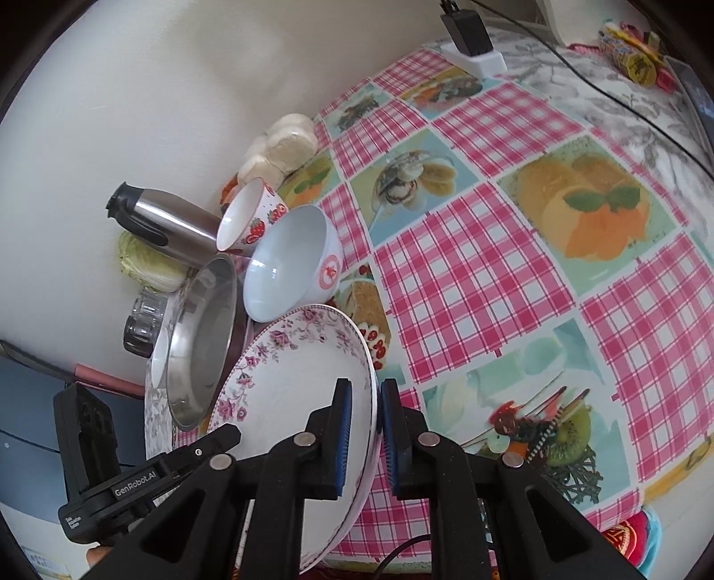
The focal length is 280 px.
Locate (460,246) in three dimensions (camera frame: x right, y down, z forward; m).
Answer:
(0.074, -0.051, 0.194)

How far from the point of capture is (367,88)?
0.370m

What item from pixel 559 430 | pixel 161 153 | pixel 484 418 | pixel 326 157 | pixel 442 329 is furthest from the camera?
pixel 161 153

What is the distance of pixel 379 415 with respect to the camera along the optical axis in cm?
11.0

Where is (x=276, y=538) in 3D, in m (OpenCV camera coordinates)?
(-0.018, 0.047, 0.041)

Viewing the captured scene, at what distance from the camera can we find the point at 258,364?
0.211 meters

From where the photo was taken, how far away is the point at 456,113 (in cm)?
23.3

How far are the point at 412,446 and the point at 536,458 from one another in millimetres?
105

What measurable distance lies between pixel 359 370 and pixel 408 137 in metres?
0.265

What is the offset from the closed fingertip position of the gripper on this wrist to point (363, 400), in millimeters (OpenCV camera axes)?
(0, 9, 10)

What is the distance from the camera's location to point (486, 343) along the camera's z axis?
0.538 ft

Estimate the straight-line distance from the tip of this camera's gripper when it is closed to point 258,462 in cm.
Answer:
6.7

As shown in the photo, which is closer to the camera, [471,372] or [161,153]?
[471,372]

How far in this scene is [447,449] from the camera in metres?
0.074

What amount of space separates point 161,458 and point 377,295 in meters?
0.206

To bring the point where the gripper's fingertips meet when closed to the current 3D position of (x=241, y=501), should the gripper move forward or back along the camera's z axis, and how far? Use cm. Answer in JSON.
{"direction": "back", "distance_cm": 6.6}

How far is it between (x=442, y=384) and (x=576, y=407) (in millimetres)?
92

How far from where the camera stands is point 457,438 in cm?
15.4

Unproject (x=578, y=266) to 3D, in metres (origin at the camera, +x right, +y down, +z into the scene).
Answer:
(0.141, -0.032, 0.136)

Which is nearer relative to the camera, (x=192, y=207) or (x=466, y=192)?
(x=466, y=192)

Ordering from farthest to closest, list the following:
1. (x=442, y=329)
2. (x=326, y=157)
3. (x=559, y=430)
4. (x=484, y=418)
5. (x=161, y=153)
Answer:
(x=161, y=153), (x=326, y=157), (x=442, y=329), (x=484, y=418), (x=559, y=430)

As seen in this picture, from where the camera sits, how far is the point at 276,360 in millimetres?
205

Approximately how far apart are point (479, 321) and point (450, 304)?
0.084 ft

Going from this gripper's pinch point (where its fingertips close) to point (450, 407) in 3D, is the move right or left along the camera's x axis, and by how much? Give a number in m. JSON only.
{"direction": "right", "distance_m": 0.056}

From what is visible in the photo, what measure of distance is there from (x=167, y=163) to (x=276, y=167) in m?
0.363

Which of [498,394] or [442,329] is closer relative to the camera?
[498,394]

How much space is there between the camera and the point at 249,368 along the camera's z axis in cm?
21.2
